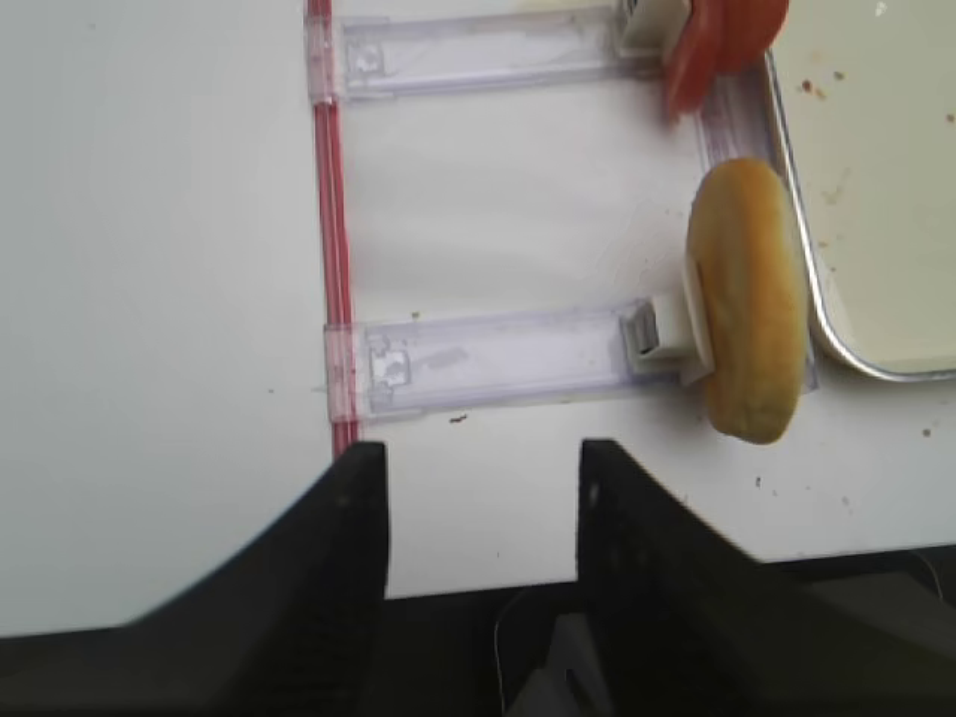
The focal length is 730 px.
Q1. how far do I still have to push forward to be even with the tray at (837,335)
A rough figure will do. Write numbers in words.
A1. one hundred seventy-three millimetres

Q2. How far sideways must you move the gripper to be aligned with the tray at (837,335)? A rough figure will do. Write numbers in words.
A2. one hundred forty-six millimetres to the right

